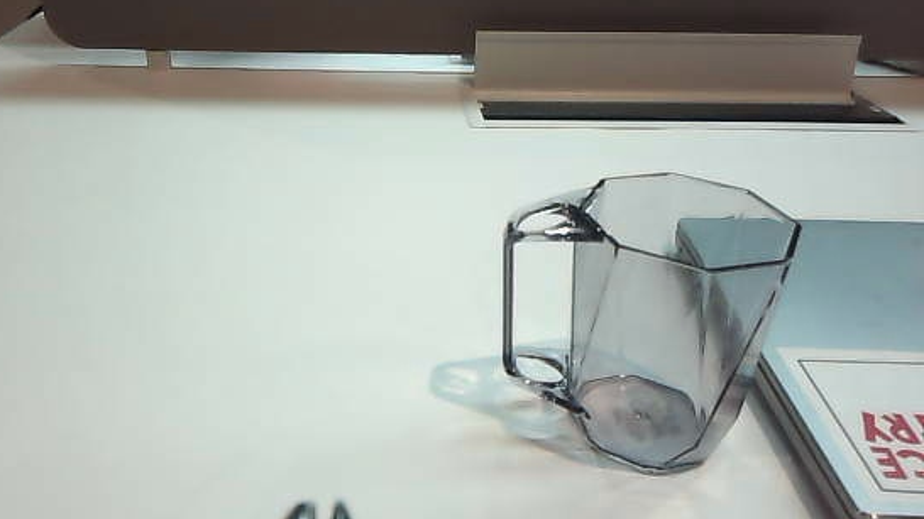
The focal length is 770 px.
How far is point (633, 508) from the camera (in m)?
0.299
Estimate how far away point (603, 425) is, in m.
0.316
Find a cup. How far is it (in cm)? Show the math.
Location: (643, 384)
Edges: (586, 434), (671, 175)
Apparent size = √((671 − 586)² + (434 − 175)²) = 273 px
Physical size ≈ 11.5 cm
Distance = focal length × physical size ÷ apparent size = 770 × 11.5 ÷ 273 = 32.4 cm
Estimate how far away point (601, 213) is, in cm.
31.7
